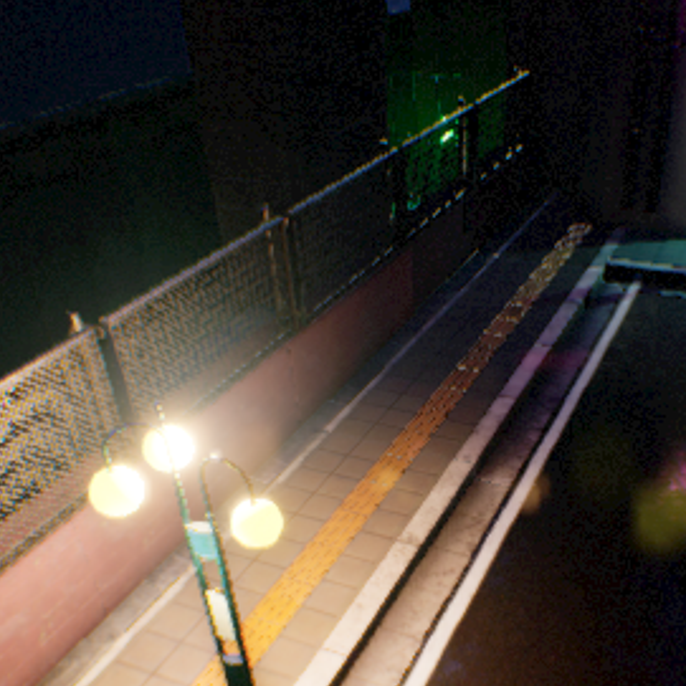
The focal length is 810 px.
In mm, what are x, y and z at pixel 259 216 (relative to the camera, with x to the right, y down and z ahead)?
(-1060, -1624, 11807)

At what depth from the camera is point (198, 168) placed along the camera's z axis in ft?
92.5

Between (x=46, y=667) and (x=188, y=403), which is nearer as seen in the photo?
(x=46, y=667)

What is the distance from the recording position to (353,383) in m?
9.65

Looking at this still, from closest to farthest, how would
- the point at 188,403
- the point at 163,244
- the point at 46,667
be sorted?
the point at 46,667, the point at 188,403, the point at 163,244

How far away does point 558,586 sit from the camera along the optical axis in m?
6.61

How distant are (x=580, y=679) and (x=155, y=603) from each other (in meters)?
3.50

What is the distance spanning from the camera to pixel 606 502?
758 centimetres

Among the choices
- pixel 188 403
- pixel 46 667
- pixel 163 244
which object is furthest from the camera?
pixel 163 244

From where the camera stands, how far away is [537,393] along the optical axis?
9526 millimetres

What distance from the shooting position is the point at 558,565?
684cm

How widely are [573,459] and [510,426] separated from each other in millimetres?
900

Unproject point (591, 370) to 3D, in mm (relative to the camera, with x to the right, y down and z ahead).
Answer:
(3137, 369, 9957)

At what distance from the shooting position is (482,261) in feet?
42.1

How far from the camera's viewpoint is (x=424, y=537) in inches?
278

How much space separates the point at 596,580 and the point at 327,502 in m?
2.62

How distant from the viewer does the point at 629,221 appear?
13.7m

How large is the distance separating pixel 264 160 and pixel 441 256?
2724 millimetres

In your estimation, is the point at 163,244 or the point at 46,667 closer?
the point at 46,667

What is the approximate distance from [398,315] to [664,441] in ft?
12.5

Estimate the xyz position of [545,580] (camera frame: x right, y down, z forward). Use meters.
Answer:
(1.77, 2.08, 6.68)

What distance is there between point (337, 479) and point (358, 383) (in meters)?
1.89
